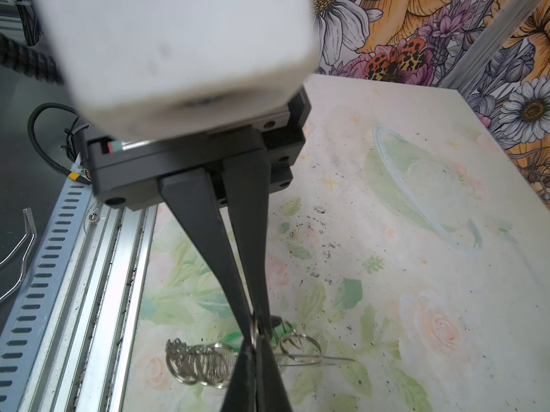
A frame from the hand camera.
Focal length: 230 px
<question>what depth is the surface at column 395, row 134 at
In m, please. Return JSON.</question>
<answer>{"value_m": 0.520}</answer>
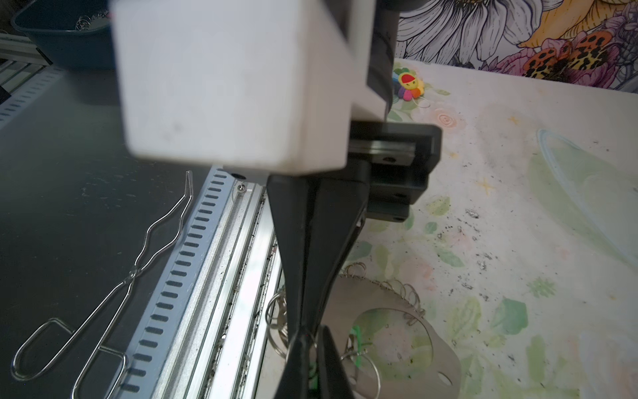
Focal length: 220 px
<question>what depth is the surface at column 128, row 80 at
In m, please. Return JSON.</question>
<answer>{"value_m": 0.035}</answer>
